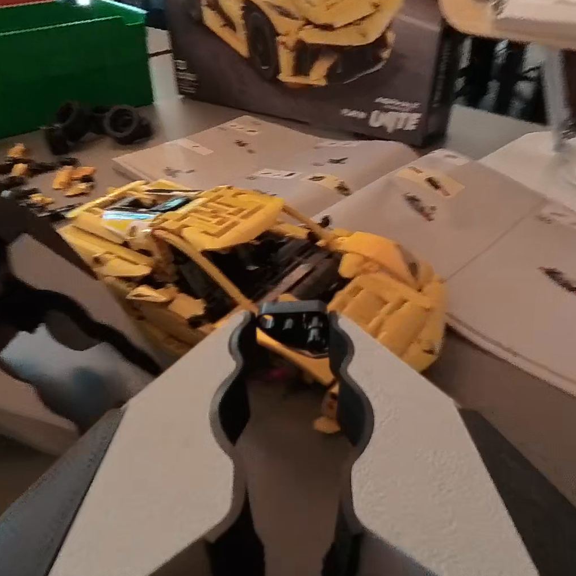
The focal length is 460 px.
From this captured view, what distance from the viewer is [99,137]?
0.605 meters

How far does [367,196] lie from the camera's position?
0.390m

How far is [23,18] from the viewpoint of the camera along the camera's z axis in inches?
29.36

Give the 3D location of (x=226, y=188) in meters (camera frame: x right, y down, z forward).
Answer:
(-0.039, -0.060, 0.315)

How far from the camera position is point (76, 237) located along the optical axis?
31.4 centimetres

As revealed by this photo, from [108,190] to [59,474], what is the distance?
42.8 centimetres

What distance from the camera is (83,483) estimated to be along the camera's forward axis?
74 mm

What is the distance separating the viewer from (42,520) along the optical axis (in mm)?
67

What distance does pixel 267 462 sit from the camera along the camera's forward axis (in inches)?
8.48

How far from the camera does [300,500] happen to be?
0.198 metres

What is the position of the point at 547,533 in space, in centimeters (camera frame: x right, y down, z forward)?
(3.9, 3.8, 6.3)

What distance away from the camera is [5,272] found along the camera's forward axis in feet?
0.783

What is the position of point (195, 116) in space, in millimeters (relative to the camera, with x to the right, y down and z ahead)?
(-120, -214, 652)
